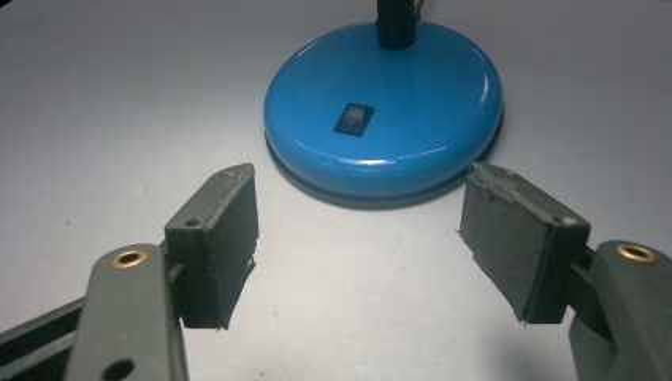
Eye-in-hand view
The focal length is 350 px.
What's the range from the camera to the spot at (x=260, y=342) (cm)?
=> 15 cm
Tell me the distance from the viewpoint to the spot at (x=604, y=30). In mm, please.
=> 230 mm
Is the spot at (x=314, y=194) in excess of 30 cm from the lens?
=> nope
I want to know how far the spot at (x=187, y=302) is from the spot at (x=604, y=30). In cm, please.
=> 30 cm
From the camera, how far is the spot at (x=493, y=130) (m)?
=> 0.18 m
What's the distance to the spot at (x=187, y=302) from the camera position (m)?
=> 0.07 m
